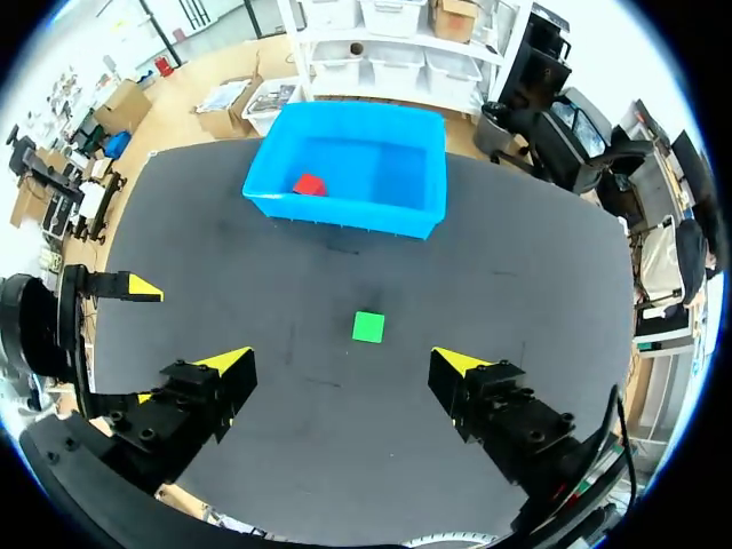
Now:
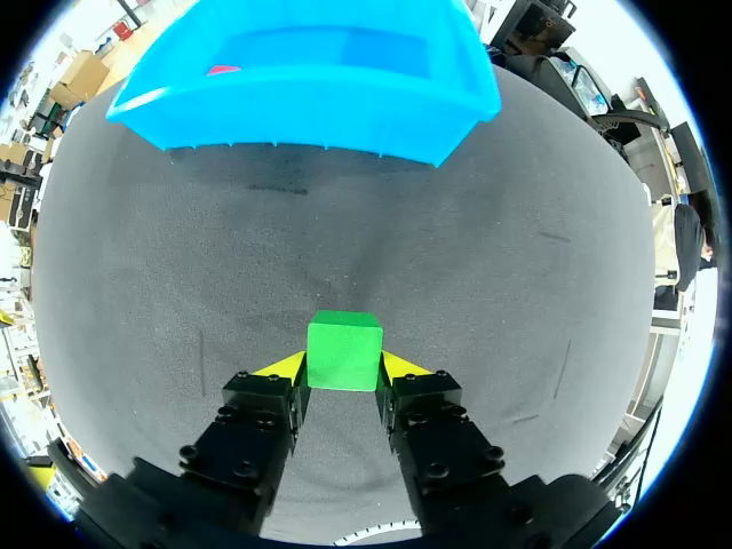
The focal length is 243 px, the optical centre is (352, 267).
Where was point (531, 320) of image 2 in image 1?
[486, 325]
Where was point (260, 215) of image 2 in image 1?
[334, 264]
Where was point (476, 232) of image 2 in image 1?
[447, 275]
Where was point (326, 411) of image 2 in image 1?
[363, 372]
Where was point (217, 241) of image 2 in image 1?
[309, 276]
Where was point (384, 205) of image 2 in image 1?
[398, 262]
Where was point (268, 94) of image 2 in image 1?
[344, 207]
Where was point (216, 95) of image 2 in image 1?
[318, 203]
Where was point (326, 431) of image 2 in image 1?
[361, 387]
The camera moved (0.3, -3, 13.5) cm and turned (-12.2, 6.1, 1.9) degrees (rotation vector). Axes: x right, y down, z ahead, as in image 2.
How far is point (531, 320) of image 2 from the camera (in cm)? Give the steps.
Match in image 1: (486, 325)
Lens distortion: too large to triangulate
Estimated depth ≈ 13.6 cm
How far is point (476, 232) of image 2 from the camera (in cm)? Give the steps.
Match in image 1: (447, 275)
Lens distortion: too large to triangulate
Estimated depth ≈ 13.7 cm
